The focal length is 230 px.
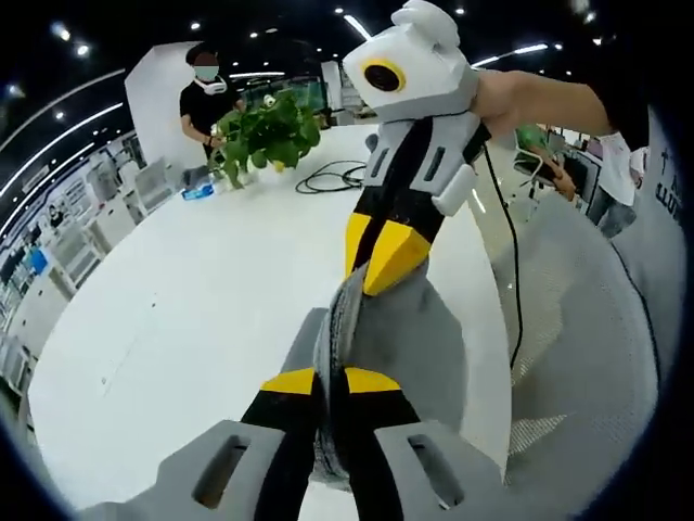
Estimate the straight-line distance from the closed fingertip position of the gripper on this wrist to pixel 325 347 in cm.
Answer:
1.1

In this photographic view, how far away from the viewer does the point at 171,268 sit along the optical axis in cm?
42.5

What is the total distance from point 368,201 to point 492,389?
245mm

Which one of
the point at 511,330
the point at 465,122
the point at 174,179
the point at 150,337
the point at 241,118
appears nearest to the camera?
the point at 465,122

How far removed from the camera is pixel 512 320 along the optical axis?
1.022 m

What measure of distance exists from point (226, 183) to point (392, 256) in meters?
0.763

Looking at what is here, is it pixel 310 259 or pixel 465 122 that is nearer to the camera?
pixel 465 122

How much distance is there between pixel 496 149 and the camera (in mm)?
3369

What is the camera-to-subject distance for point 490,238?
157.5 cm

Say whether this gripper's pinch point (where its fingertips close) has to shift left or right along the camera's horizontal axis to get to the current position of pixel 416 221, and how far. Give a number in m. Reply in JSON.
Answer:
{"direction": "right", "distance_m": 0.046}

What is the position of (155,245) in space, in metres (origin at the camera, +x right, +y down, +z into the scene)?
(-0.546, -0.053, 0.522)

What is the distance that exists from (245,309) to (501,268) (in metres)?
1.630

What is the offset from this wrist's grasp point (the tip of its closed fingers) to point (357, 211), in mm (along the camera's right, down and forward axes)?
(15, -87, 35)

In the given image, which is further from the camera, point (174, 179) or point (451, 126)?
point (174, 179)

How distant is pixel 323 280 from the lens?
0.351 metres

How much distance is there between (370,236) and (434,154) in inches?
2.68

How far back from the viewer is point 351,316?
0.132 meters

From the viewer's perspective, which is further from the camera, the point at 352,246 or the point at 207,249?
the point at 207,249

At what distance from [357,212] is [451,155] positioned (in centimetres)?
7.6

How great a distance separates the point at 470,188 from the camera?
0.114m

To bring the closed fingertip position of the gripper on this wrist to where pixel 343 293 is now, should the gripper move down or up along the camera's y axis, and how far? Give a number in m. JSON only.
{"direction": "up", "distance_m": 0.032}

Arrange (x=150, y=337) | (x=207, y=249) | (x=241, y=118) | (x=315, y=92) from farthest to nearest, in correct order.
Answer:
(x=315, y=92), (x=241, y=118), (x=207, y=249), (x=150, y=337)

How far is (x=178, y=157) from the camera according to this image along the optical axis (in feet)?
7.345

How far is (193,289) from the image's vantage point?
1.205ft

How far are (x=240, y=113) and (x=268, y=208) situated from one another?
0.336 m

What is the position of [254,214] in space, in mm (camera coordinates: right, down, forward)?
(-216, -125, 550)

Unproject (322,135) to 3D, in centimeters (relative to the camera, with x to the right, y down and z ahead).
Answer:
(-10.3, -79.9, 127.2)
